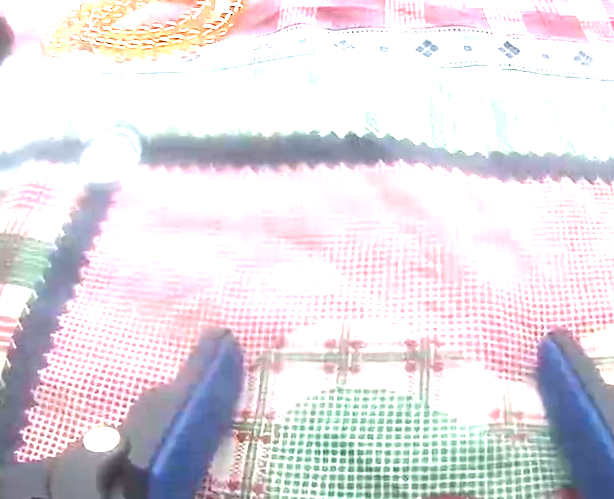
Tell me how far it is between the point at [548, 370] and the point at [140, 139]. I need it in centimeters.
Roughly 14.2 cm.
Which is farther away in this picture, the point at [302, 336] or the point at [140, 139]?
The point at [140, 139].
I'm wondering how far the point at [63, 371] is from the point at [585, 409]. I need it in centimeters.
Roughly 11.9 cm.
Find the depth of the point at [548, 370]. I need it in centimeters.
Roughly 10.0 cm.
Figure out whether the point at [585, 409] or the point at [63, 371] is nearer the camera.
The point at [585, 409].
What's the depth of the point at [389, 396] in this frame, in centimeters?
Roughly 11.1 cm.
